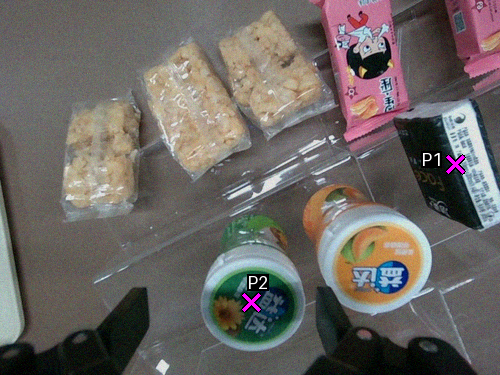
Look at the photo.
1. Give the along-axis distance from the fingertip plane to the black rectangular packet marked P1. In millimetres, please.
21
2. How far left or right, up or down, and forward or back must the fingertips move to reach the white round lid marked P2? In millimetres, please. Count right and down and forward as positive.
9, 5, -2
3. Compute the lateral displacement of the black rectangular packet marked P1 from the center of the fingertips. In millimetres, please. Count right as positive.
122
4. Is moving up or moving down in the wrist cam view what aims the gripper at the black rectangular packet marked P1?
up
